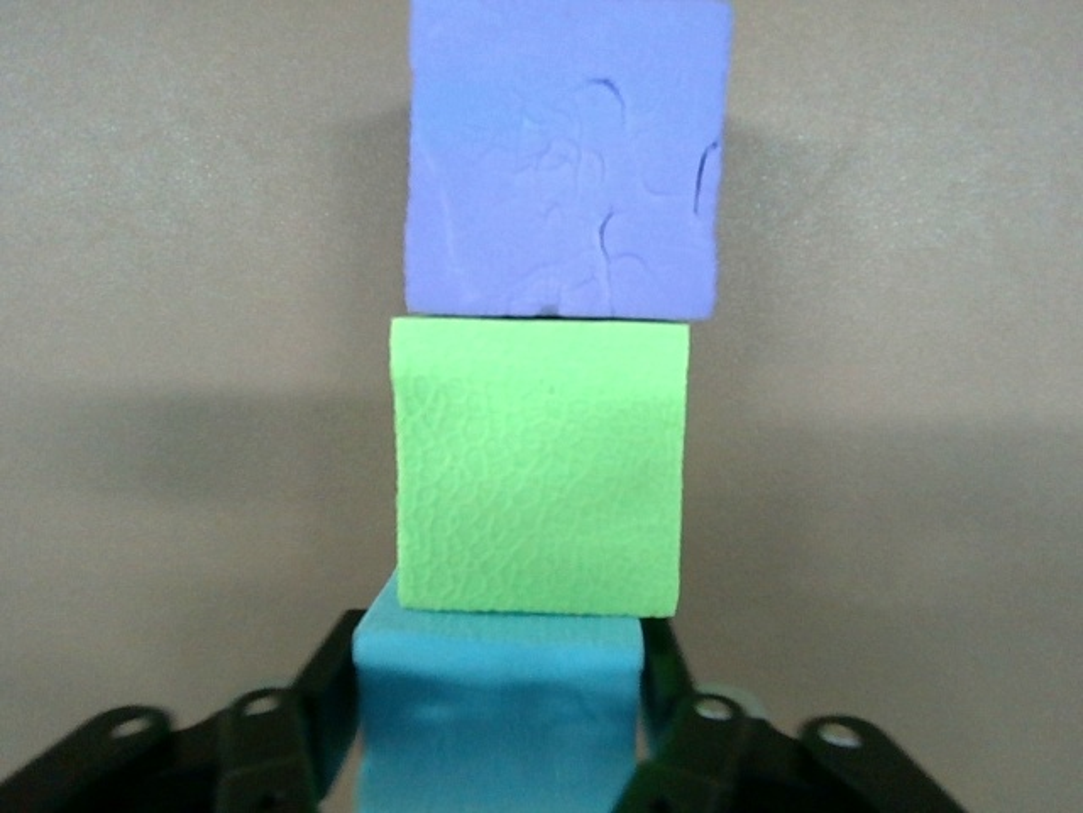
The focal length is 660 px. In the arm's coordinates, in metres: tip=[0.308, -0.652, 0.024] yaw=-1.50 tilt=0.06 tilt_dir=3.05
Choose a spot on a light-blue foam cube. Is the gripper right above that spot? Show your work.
Light-blue foam cube: at (500, 729)
Going straight down, the gripper lands at: (505, 661)
Error right in the picture ~ 0.001 m
Error up in the picture ~ 0.004 m
Picture right, in the arm's axes = (cos(yaw), sin(yaw)) = (cos(-1.50), sin(-1.50)) = (0.071, -0.997)
Picture up, in the arm's axes = (-sin(yaw), cos(yaw)) = (0.997, 0.071)
Move = error right * picture right + error up * picture up = 0.001 * (0.071, -0.997) + 0.004 * (0.997, 0.071) = (0.004, -0.001) m
Goal = tip + move = (0.308, -0.652) + (0.004, -0.001) = (0.312, -0.653) m
Distance to move = sqrt(0.004**2 + (-0.001)**2) = 0.004 m
Lined up (within 0.02 m)? 0.004 < 0.02, so yes
